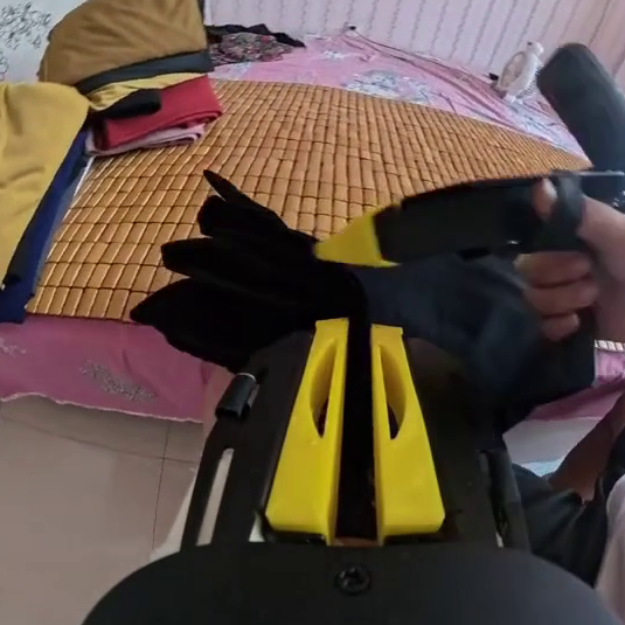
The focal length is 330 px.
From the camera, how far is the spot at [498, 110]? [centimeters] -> 114.6 cm
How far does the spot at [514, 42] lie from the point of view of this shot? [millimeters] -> 1585 mm
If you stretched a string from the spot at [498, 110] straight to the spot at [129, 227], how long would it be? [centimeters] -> 149.1 cm
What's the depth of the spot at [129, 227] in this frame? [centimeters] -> 51.5 cm
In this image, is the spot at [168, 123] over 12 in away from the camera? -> yes
